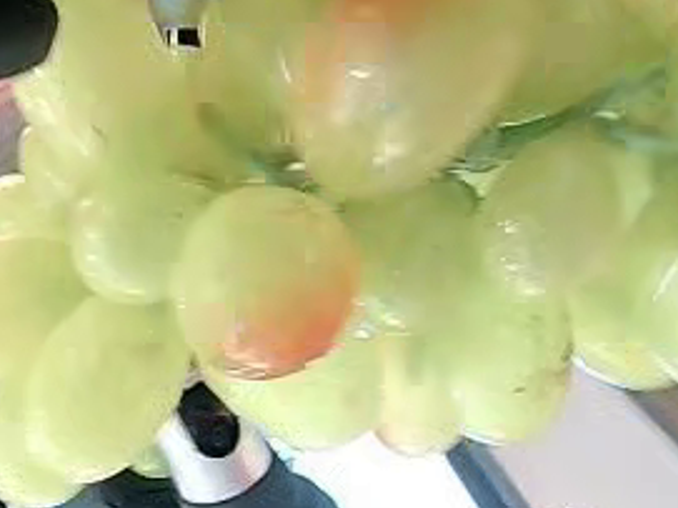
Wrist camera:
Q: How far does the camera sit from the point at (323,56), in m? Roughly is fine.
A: 0.09 m
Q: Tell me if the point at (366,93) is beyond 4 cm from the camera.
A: yep
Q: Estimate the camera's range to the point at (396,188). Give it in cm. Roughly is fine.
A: 9 cm
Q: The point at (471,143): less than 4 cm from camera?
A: nope
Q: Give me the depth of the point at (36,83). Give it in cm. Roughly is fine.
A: 11 cm
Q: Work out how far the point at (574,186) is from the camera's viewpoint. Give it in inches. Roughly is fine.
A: 4 in
